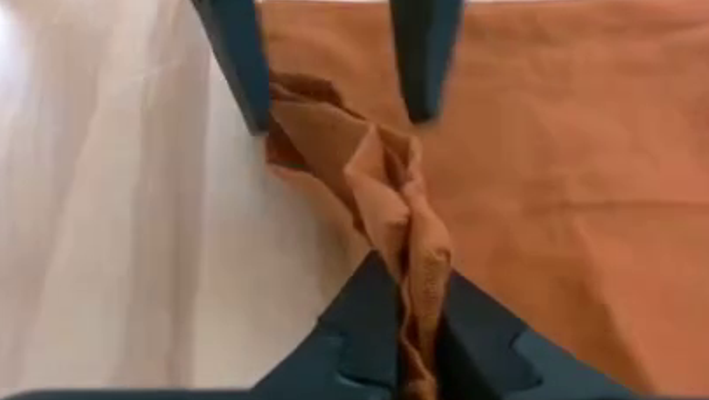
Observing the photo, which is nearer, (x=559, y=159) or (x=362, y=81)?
(x=559, y=159)

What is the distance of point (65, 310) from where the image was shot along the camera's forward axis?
0.550ft

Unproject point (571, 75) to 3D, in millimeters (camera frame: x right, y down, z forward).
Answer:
(91, -52, 234)

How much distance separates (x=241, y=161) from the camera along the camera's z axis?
20.8 centimetres

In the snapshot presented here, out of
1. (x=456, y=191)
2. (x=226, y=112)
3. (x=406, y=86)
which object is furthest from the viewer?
(x=226, y=112)

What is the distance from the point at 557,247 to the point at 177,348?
117 millimetres

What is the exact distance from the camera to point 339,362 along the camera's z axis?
64 mm

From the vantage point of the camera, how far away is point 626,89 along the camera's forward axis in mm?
228

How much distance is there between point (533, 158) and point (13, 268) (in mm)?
176

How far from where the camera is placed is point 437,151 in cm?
20.5

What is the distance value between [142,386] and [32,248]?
0.212ft

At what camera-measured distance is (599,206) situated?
0.187 metres

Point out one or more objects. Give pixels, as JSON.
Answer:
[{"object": "raised ridge", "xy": [351, 156]}]

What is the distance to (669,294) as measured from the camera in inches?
6.53

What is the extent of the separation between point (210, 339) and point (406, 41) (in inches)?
4.04

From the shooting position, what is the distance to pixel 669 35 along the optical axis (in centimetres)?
25.1

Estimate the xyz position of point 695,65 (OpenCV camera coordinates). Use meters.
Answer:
(0.146, -0.057, 0.238)

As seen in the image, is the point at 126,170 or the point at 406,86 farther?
the point at 126,170
